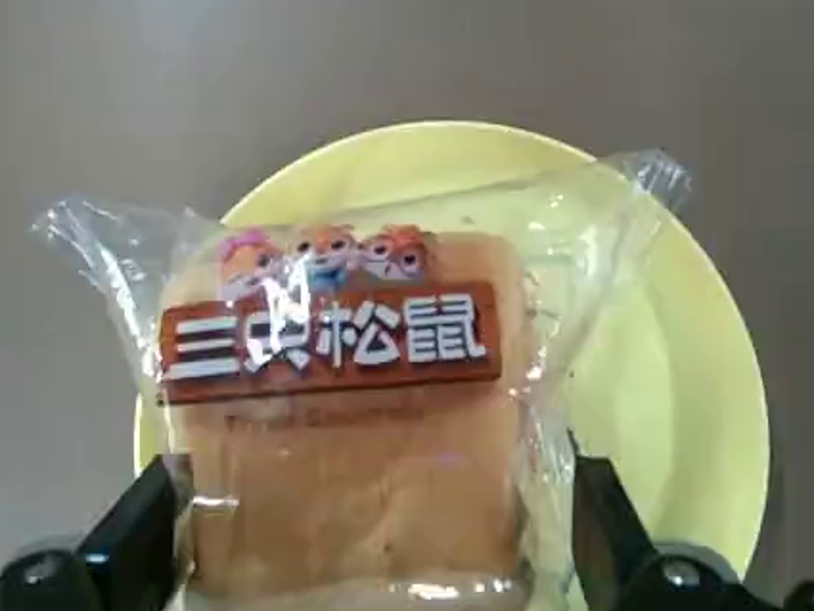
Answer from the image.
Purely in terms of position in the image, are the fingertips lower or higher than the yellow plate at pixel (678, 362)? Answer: lower
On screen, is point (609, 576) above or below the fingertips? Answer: below
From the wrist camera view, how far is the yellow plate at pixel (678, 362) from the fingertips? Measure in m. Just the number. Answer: 0.114
